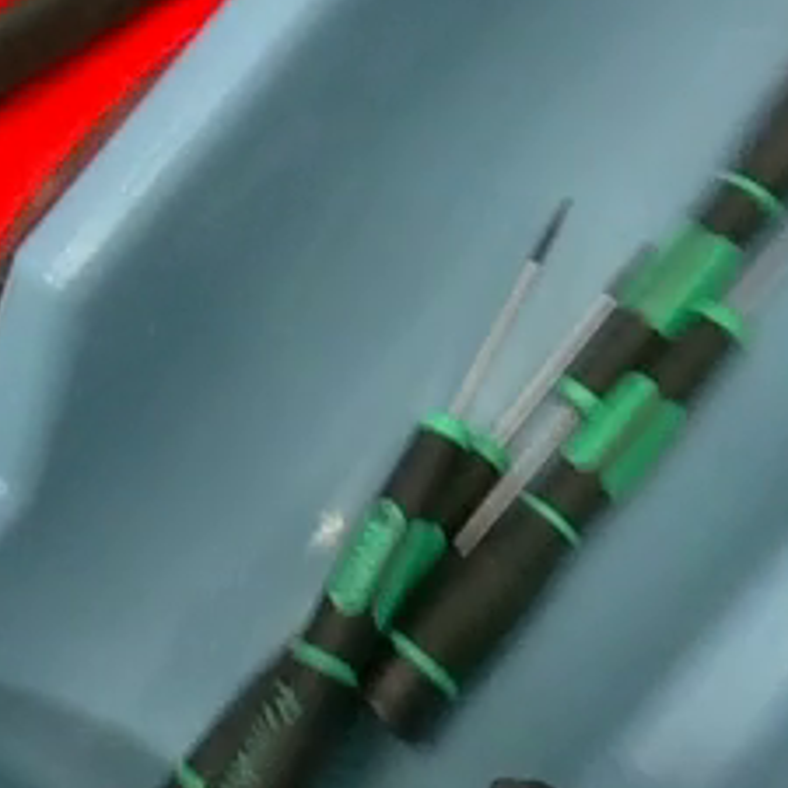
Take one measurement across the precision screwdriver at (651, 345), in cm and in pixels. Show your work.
True size: about 2.1 cm
Edge pixels: (611, 318), (706, 384)
Size in the image = sqrt((706 - 611)^2 + (384 - 318)^2) = 116 px
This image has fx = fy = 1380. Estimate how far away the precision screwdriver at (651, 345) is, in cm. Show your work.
Depth = focal length * true size / size in the image = 1380 * 2.1 / 116 = 25.0 cm
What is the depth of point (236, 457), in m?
0.265
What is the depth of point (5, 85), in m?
0.277
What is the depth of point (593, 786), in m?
0.187
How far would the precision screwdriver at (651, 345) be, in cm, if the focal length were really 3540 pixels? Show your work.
Depth = focal length * true size / size in the image = 3540 * 2.1 / 116 = 64.1 cm
